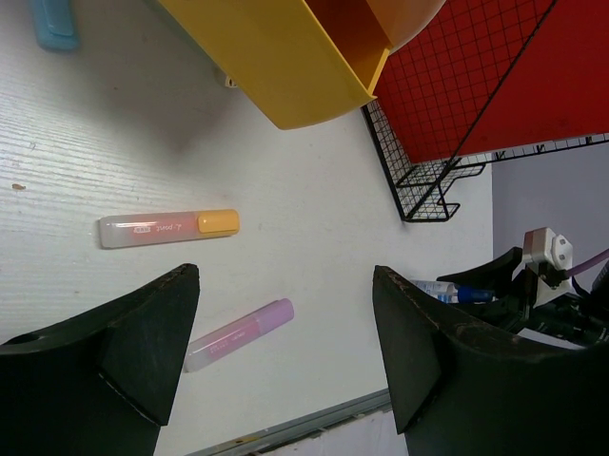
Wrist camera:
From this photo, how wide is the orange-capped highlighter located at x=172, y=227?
2.3 cm
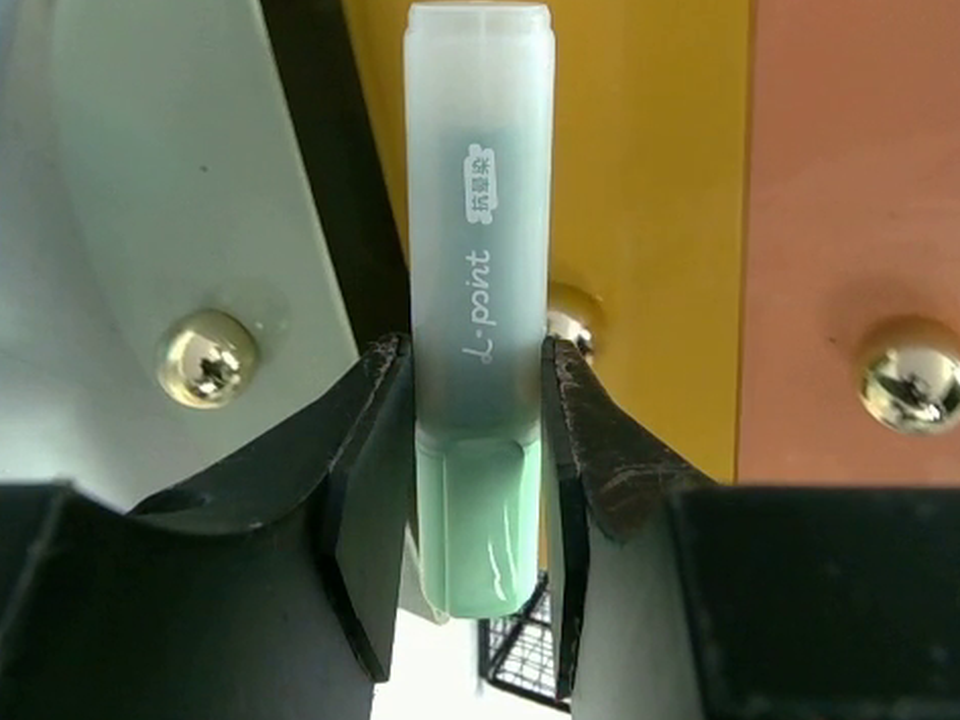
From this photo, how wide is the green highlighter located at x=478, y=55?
2.1 cm
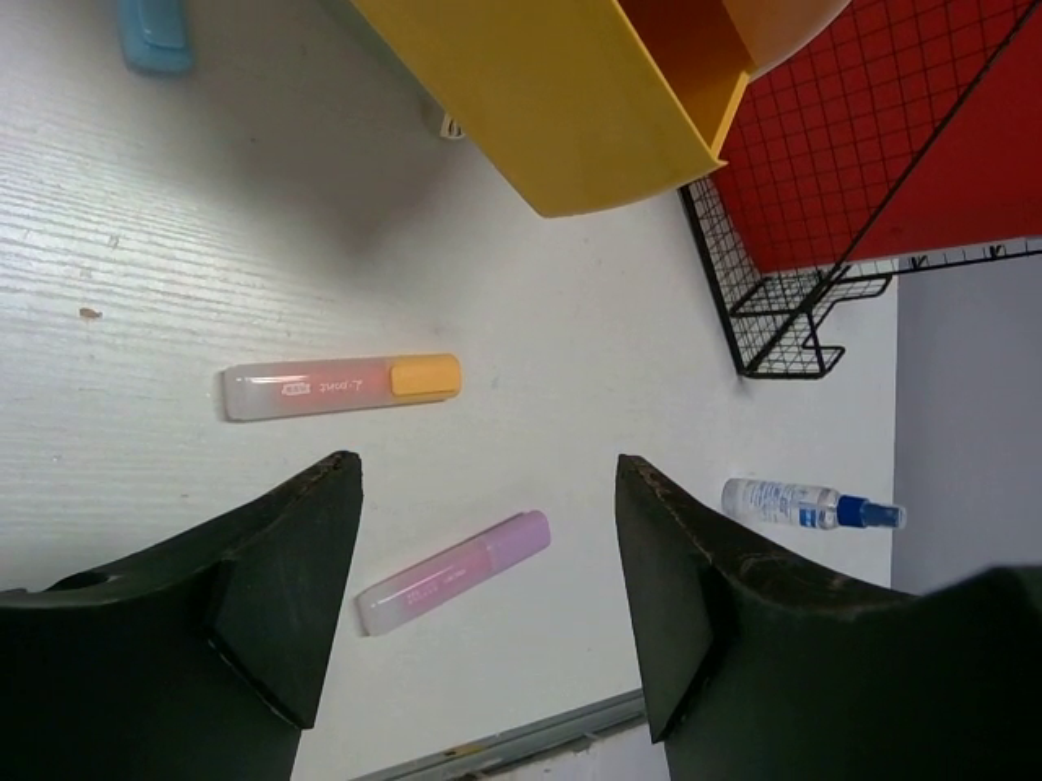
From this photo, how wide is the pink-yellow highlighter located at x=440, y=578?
2.4 cm
